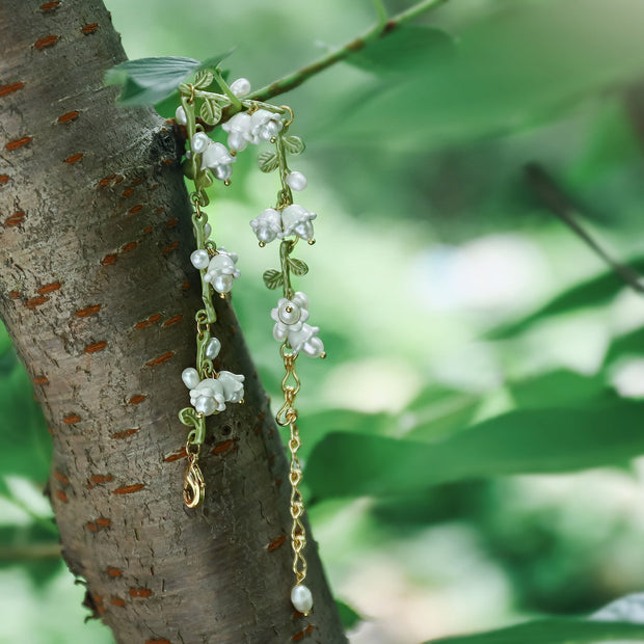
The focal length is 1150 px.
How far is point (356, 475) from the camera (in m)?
0.318
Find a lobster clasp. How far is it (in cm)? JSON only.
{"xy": [193, 483], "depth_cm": 24.8}
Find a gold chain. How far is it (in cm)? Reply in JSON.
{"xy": [294, 467], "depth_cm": 26.7}
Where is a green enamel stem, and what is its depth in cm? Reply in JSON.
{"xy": [203, 271], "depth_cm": 24.5}
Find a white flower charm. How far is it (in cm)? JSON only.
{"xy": [296, 325], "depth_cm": 26.3}
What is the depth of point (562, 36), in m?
0.388
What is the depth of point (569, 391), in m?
0.378
